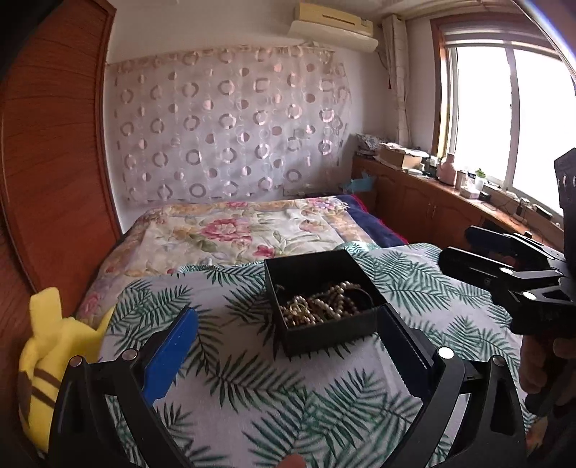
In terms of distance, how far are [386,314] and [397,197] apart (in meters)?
1.81

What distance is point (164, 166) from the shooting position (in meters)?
1.72

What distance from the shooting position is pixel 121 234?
3.461ft

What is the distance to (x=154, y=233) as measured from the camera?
983 millimetres

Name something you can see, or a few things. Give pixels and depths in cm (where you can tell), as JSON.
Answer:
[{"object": "yellow plush toy", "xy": [49, 345]}, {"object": "black open box", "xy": [291, 269], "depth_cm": 32.3}, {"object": "wooden cabinet", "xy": [432, 202], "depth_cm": 128.7}, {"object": "floral quilt", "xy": [233, 234], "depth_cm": 107.1}]

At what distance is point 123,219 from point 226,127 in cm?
137.0

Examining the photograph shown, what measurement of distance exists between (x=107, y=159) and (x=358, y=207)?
226.2 centimetres

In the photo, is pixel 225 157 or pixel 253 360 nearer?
pixel 253 360

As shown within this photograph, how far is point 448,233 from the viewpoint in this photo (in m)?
1.19

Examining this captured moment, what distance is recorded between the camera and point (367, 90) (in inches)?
70.68

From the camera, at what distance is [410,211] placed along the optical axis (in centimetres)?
151.6

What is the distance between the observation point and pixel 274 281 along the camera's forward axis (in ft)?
1.07

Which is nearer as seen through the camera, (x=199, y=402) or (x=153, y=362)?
(x=153, y=362)

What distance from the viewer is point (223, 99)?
1.57m

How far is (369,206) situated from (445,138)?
1.03 metres

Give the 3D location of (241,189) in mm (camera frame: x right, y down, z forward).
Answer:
(-441, -530, 2054)

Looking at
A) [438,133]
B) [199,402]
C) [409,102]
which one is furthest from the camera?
[409,102]

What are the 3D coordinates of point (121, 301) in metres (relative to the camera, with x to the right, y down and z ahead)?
(-0.280, 0.095, 0.287)
